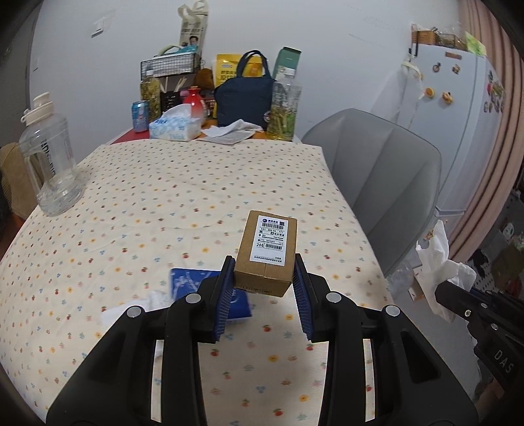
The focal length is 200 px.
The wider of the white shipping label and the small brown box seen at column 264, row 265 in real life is the small brown box.
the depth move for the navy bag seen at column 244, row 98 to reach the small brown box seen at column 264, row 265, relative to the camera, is closer
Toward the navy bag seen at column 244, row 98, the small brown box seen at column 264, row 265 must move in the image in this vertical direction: up.
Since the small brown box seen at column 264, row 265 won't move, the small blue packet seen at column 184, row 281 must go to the right in the image to meet it.
